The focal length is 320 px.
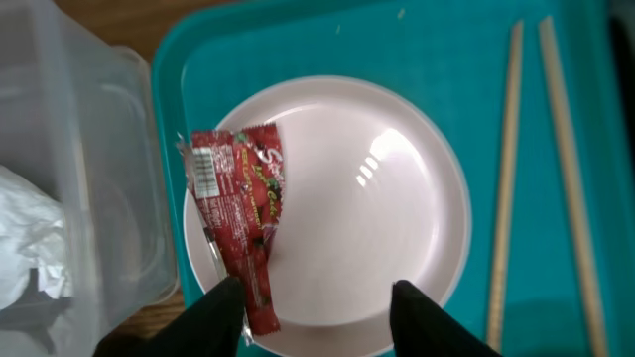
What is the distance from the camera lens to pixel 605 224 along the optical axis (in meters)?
0.21

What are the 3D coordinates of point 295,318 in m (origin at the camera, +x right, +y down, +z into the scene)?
(-0.017, 0.100, 0.230)

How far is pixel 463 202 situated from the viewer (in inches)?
8.14

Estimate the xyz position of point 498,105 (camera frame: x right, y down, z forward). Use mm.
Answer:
(125, -51, 223)

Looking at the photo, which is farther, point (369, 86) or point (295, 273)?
point (295, 273)

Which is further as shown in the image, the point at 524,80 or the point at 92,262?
the point at 524,80

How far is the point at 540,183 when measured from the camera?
221 mm

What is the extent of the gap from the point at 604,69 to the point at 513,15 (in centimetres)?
6.7

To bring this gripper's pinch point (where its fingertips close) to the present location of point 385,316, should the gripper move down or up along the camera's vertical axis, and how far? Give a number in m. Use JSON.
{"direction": "down", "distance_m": 0.061}

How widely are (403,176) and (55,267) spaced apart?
9.72 inches

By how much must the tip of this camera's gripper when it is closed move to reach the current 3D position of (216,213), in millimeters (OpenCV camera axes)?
(-62, -12, 105)

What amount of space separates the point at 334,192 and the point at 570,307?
18.0 centimetres

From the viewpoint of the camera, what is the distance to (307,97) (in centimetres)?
21.8

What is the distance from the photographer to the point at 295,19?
23.2 centimetres

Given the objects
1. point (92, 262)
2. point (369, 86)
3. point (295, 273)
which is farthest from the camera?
point (295, 273)

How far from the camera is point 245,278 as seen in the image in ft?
0.65

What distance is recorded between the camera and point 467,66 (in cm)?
22.5

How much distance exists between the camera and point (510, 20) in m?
0.22

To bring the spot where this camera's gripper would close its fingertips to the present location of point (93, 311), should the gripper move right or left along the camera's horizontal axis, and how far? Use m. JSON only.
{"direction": "left", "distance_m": 0.098}

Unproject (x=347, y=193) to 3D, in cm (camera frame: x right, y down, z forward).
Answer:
(2.1, 1.0, 22.8)

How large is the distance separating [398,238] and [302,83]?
12.4 cm

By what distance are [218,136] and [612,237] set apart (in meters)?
0.27

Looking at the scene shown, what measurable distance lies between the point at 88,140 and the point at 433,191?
0.20m

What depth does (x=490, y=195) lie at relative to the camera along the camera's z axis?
0.22 metres

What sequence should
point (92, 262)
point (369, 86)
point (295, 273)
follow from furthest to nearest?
1. point (295, 273)
2. point (369, 86)
3. point (92, 262)

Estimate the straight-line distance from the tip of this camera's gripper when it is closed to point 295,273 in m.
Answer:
0.14

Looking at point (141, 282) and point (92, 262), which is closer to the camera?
point (92, 262)
